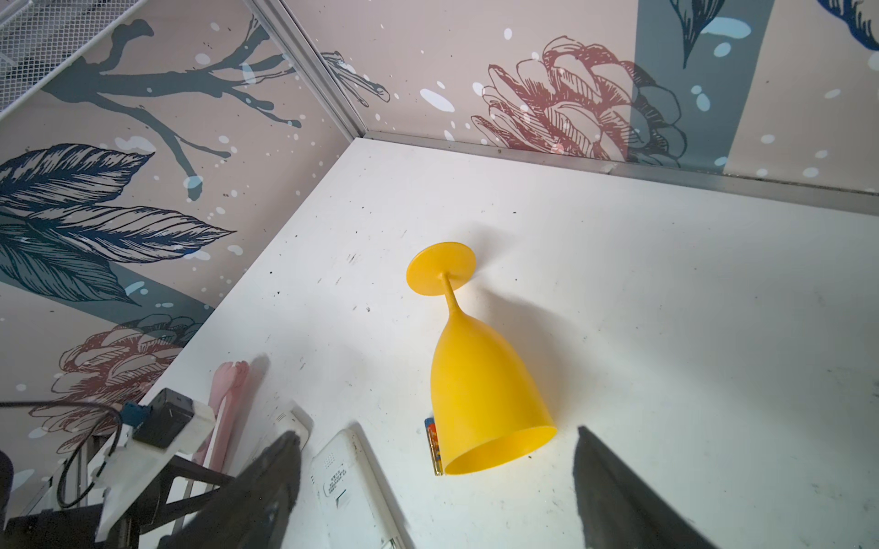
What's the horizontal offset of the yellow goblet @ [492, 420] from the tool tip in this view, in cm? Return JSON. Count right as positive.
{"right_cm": 3.6}
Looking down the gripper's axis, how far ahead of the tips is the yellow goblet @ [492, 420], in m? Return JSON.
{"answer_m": 0.071}
